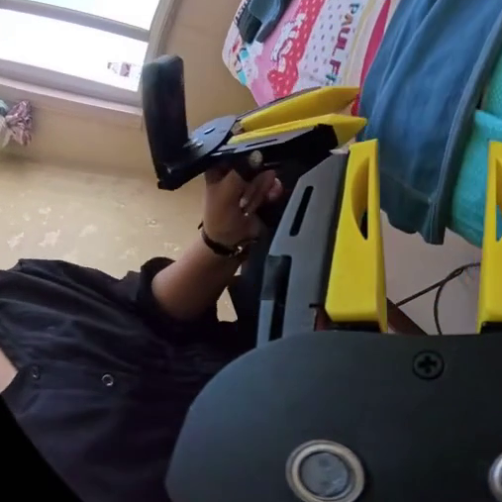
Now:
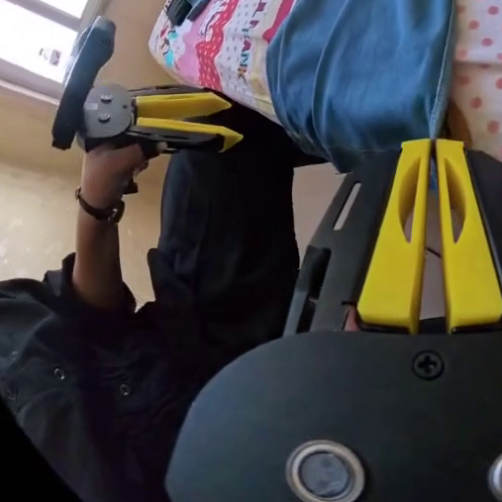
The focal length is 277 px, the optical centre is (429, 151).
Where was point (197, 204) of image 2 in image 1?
hidden
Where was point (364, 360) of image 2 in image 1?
on the gripper
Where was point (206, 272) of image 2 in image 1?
hidden
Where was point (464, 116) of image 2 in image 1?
out of view
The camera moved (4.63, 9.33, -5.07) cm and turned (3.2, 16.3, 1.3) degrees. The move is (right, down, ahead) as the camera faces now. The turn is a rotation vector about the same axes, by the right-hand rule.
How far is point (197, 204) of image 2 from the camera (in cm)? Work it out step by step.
In image 1: hidden, so can't triangulate
Depth ~ 31.8 cm
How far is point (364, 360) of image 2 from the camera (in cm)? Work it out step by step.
In image 1: it moves with the camera, so can't triangulate
Depth ~ 4.4 cm
